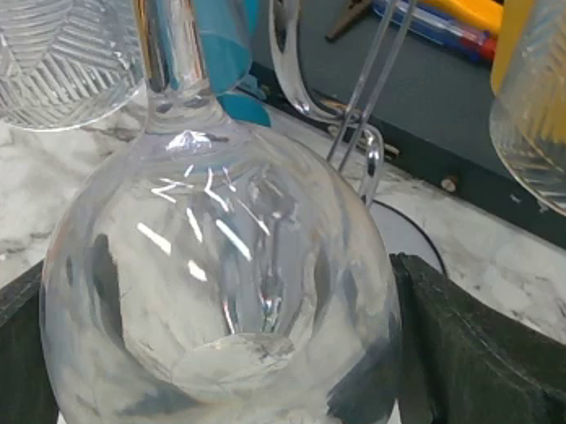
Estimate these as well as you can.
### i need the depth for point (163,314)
93mm

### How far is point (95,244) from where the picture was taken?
97mm

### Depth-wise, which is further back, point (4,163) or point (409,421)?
point (4,163)

